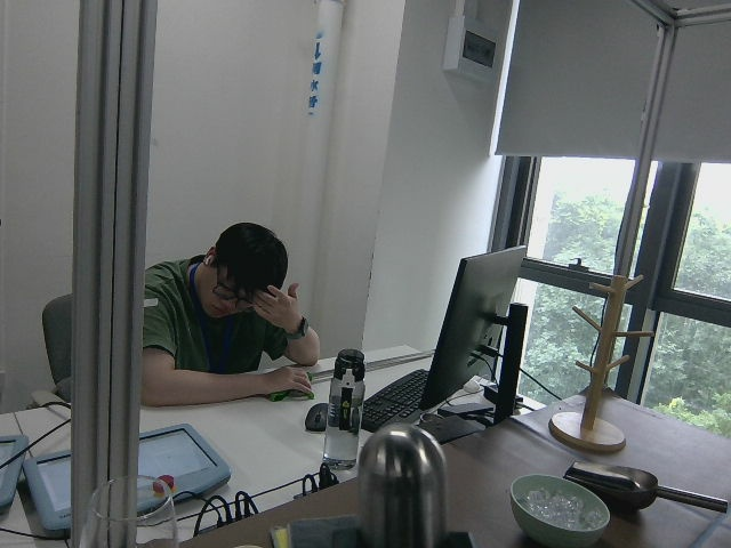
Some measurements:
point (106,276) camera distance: 20.3 inches
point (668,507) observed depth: 34.2 inches
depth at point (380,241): 97.8 inches
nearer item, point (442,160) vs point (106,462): Point (106,462)
